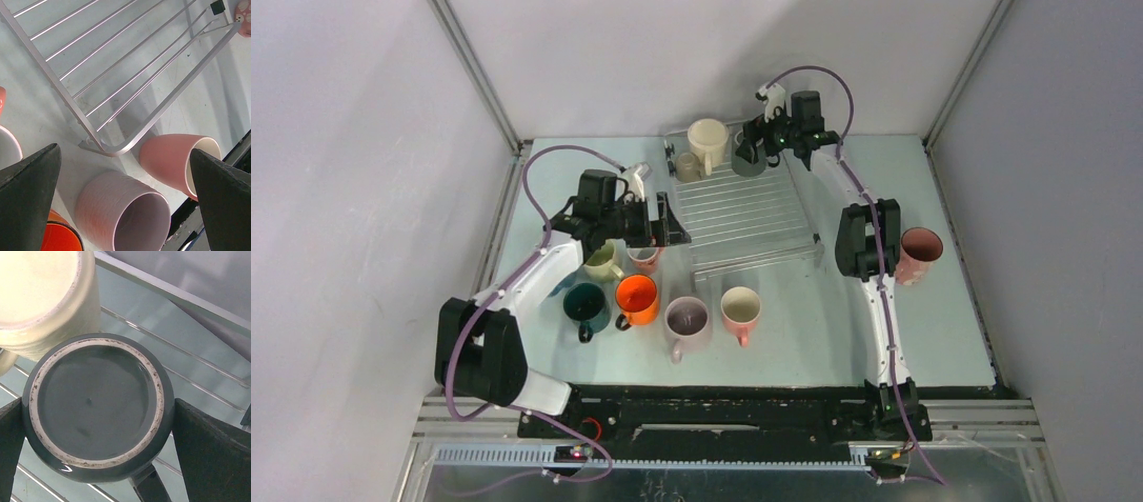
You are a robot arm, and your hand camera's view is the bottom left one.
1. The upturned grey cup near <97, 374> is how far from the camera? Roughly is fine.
5in
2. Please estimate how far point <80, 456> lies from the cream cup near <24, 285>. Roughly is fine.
4in
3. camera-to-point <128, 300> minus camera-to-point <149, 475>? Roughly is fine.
6in
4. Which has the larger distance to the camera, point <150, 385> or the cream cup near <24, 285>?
the cream cup near <24, 285>
